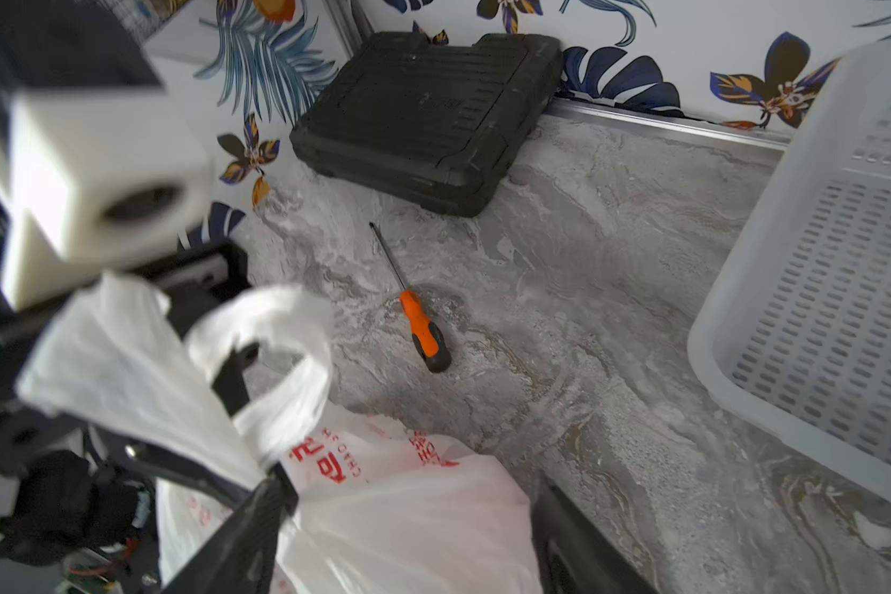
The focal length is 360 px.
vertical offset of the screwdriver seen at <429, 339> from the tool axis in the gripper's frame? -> It's 12.9 cm down in the gripper's frame.
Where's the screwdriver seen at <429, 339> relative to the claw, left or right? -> Right, as far as I can tell.
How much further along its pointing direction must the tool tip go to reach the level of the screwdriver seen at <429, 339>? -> 27.2 cm from the fingertips.
